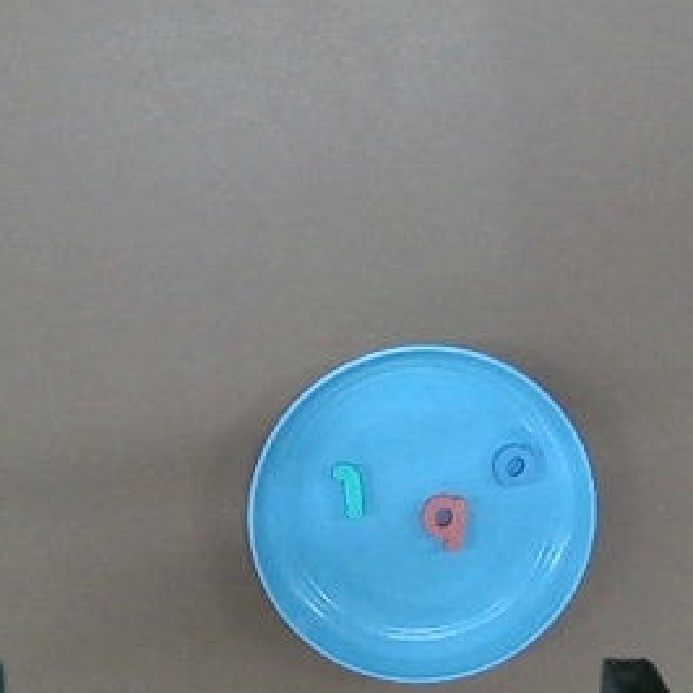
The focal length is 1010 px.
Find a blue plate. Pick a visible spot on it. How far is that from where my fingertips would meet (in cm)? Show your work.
Where the fingertips would meet: at (306, 682), depth: about 16.4 cm
Blue plate: at (423, 485), depth: about 59.1 cm
Ahead = object depth - fingertip depth = 59.1 - 16.4 = 42.7 cm
Right of the fingertips: about 4.1 cm
Down from the fingertips: about 4.6 cm
Total distance = sqrt(ahead^2 + right^2 + down^2) = sqrt(42.7^2 + 4.1^2 + 4.6^2) = 43.1 cm
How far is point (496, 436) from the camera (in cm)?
59.0
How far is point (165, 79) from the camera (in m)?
0.564
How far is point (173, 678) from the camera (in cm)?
59.9
